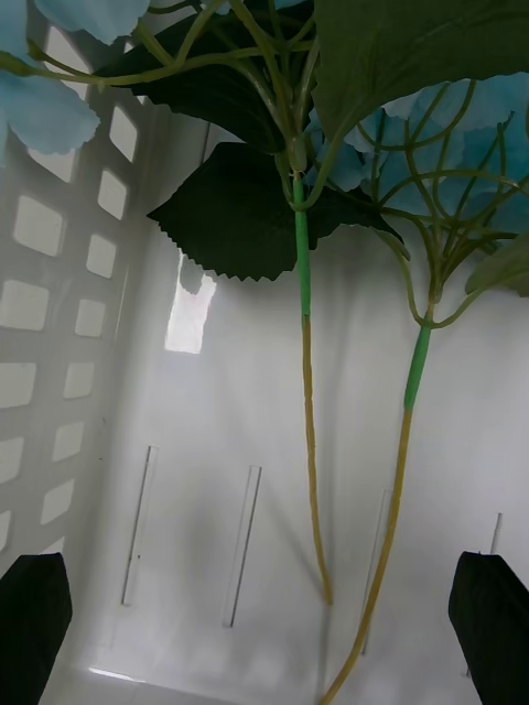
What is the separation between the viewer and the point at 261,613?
20.1 cm

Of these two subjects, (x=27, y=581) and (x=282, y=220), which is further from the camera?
(x=282, y=220)

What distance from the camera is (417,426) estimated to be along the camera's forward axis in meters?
0.199

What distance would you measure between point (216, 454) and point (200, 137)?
0.151m

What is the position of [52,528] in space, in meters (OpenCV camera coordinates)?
(-0.088, 0.074, 0.180)

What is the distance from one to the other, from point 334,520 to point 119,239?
0.532 ft

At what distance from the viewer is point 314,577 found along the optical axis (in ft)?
0.657

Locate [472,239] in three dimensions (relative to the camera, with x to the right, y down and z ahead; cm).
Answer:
(9.2, -5.0, 18.9)

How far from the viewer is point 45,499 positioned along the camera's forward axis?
17.3 centimetres

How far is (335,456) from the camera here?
0.201 m

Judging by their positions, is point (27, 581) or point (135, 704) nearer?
point (27, 581)

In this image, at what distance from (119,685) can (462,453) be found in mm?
193

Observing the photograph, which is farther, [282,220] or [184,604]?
[184,604]

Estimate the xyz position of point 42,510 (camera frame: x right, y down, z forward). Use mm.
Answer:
(-88, 63, 171)

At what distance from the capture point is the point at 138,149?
19.6cm

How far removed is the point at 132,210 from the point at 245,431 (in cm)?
11.6

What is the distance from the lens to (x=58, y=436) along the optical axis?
0.174 meters

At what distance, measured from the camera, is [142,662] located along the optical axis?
203 millimetres

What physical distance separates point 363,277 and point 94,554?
0.604 ft

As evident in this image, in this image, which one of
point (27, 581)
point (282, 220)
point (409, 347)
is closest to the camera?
point (27, 581)

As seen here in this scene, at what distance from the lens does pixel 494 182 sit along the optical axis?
18.0 centimetres

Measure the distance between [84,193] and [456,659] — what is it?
0.848 ft

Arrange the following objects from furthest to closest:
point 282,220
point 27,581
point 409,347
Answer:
1. point 409,347
2. point 282,220
3. point 27,581
